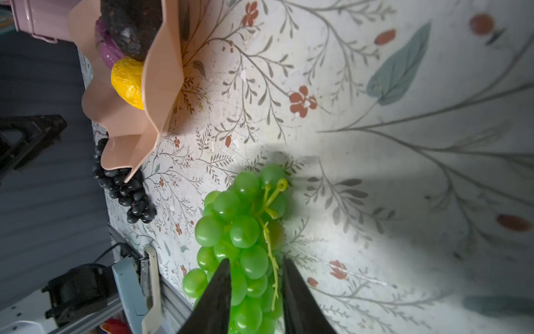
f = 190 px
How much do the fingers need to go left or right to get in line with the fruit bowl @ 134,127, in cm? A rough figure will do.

16 cm left

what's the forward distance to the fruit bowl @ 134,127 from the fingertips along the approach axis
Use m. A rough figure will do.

~0.19 m

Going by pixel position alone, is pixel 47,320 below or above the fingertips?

Below

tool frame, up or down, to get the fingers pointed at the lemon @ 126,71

Up

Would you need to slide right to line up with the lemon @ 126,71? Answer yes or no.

No

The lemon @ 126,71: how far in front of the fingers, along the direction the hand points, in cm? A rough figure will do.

~15 cm

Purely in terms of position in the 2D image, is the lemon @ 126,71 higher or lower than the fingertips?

Higher

